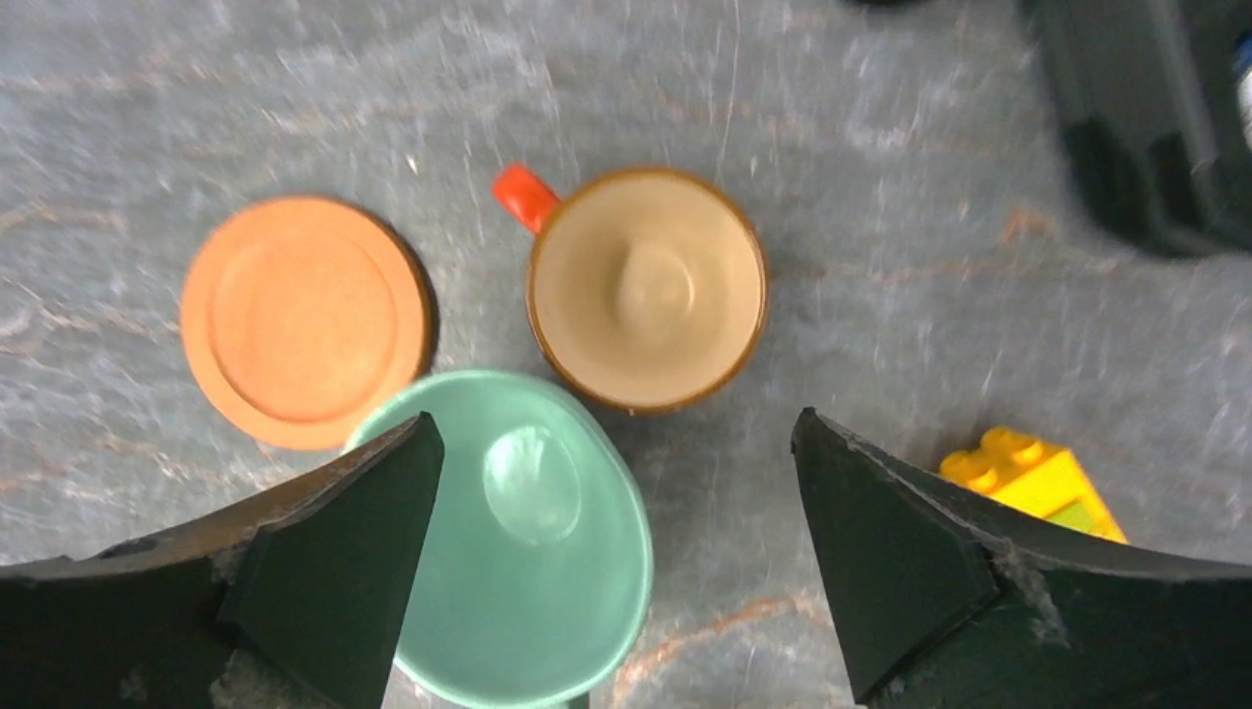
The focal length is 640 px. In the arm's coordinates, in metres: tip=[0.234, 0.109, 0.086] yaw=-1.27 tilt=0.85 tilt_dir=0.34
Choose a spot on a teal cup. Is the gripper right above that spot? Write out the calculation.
Teal cup: at (532, 584)
Spot straight below the gripper: (621, 416)
Offset right in the image: about -0.032 m
Offset up in the image: about -0.063 m
Image right, in the arm's axes = (cos(yaw), sin(yaw)) = (cos(-1.27), sin(-1.27)) = (0.296, -0.955)
Image up, in the arm's axes = (-sin(yaw), cos(yaw)) = (0.955, 0.296)
Move = offset right * image right + offset up * image up = -0.032 * (0.296, -0.955) + (-0.063) * (0.955, 0.296) = (-0.070, 0.012) m
Target = tip + move = (0.234, 0.109) + (-0.070, 0.012) = (0.164, 0.121) m
Length of the move = sqrt((-0.070)^2 + 0.012^2) = 0.071 m
Lined up (within 0.02 m)? 0.071 >= 0.02, so no
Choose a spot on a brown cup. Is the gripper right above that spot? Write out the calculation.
Brown cup: at (645, 279)
Spot straight below the gripper: (621, 416)
Offset right in the image: about 0.006 m
Offset up in the image: about 0.040 m
Image right, in the arm's axes = (cos(yaw), sin(yaw)) = (cos(-1.27), sin(-1.27)) = (0.296, -0.955)
Image up, in the arm's axes = (-sin(yaw), cos(yaw)) = (0.955, 0.296)
Move = offset right * image right + offset up * image up = 0.006 * (0.296, -0.955) + 0.040 * (0.955, 0.296) = (0.040, 0.006) m
Target = tip + move = (0.234, 0.109) + (0.040, 0.006) = (0.274, 0.115) m
Length of the move = sqrt(0.040^2 + 0.006^2) = 0.040 m
Lined up (within 0.02 m)? 0.040 >= 0.02, so no
